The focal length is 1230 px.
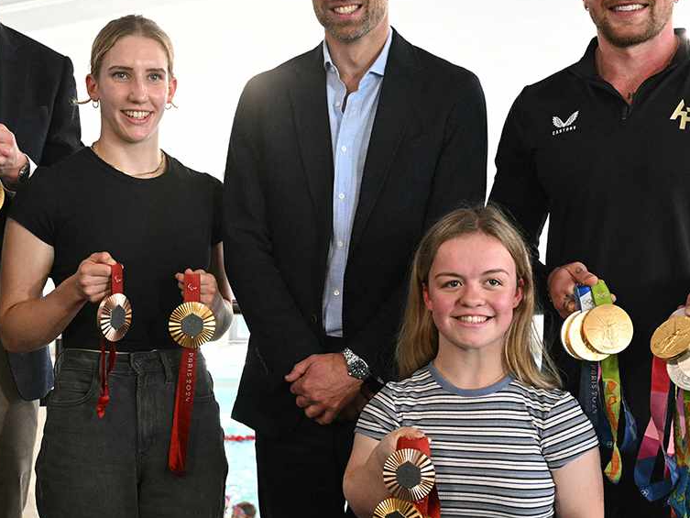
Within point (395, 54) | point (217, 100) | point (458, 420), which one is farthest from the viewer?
point (217, 100)

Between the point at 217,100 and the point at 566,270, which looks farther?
the point at 217,100

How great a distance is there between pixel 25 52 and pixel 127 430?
0.89 m

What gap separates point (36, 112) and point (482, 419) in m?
1.19

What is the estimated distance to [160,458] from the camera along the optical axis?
2303 millimetres

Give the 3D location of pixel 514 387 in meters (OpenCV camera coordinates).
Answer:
(0.29, 0.22, 2.14)

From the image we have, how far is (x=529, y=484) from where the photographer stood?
2.05m

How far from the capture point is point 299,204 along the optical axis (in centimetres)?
242

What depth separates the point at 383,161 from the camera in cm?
239

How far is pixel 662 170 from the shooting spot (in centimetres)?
228

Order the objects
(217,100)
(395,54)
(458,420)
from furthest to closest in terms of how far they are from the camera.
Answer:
(217,100)
(395,54)
(458,420)

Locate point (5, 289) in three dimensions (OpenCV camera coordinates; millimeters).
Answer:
(-656, 58, 2359)

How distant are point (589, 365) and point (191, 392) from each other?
0.74 meters

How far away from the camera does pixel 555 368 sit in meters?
2.26

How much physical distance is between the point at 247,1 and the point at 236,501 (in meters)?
10.7

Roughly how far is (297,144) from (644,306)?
733mm

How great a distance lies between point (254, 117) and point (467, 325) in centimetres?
67

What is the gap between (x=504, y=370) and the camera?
216cm

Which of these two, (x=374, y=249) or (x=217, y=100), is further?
(x=217, y=100)

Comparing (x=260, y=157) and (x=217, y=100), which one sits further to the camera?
(x=217, y=100)

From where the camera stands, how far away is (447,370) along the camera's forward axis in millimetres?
2167

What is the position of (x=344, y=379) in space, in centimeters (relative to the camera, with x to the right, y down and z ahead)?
(0, 22, 228)

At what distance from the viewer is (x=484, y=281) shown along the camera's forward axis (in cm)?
213
